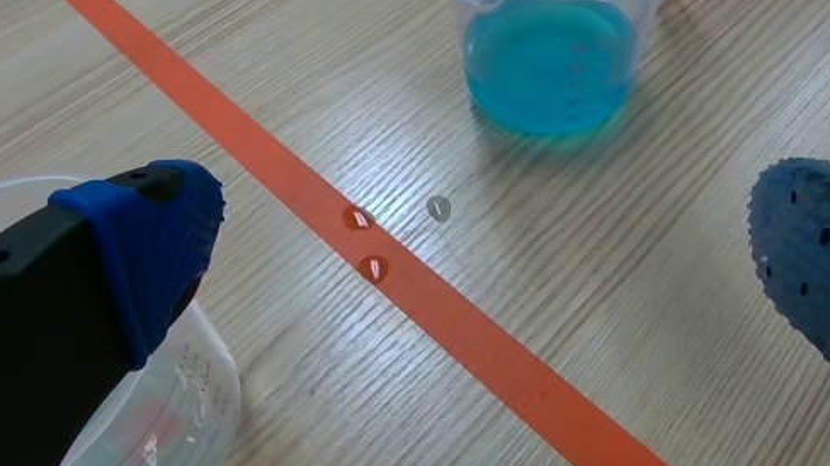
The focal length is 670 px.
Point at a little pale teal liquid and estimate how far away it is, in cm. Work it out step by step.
Position in the image: (548, 60)
Edge pixels: (465, 62), (632, 70)
Size in pixels = sqrt((632 - 465)**2 + (70 - 62)**2) = 167 px
Actual size ~ 6.7 cm
Depth = focal length * actual size / size in pixels = 670 * 6.7 / 167 = 26.9 cm
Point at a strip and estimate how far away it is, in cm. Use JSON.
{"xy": [592, 443], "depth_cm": 21.3}
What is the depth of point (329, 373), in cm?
23.6
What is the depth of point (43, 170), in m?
0.311
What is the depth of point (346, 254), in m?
0.266
